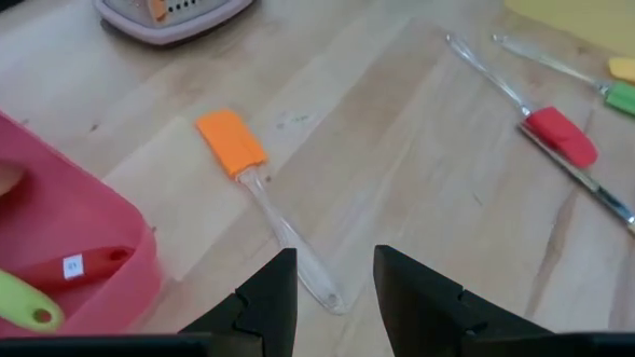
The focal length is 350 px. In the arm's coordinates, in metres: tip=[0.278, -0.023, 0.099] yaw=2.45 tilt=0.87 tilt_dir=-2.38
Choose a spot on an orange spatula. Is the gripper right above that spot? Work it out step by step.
Orange spatula: at (231, 141)
Where the gripper would land: (290, 324)
Error right in the picture ≈ -0.049 m
Error up in the picture ≈ 0.132 m
Picture right, in the arm's axes = (cos(yaw), sin(yaw)) = (cos(2.45), sin(2.45)) = (-0.770, 0.638)
Picture up, in the arm's axes = (-sin(yaw), cos(yaw)) = (-0.638, -0.770)
Move = error right * picture right + error up * picture up = -0.049 * (-0.770, 0.638) + 0.132 * (-0.638, -0.770) = (-0.046, -0.133) m
Goal = tip + move = (0.278, -0.023) + (-0.046, -0.133) = (0.232, -0.156) m
Distance to move = sqrt((-0.046)^2 + (-0.133)^2) = 0.141 m
Lined up (within 0.02 m)? 0.141 >= 0.02, so no
